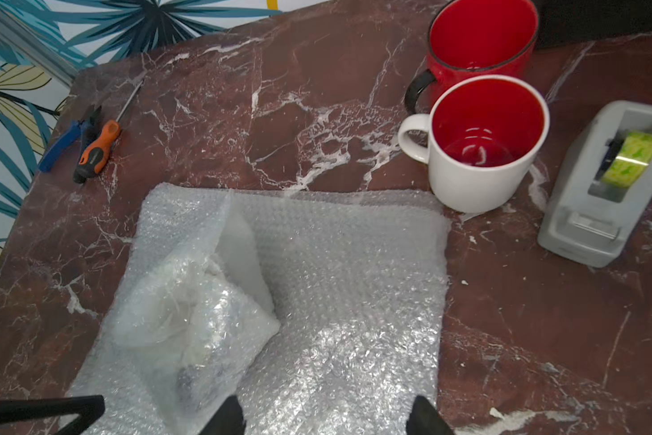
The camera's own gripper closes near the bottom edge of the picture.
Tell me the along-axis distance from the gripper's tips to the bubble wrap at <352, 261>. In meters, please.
0.214 meters
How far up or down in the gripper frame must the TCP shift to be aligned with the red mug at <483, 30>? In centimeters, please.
Up 12.8 centimeters
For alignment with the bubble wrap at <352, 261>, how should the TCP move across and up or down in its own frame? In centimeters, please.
Right 2.9 centimeters, down 7.4 centimeters
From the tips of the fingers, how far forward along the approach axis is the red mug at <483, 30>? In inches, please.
11.4 inches
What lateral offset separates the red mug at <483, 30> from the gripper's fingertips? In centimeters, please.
Right 15.5 centimeters
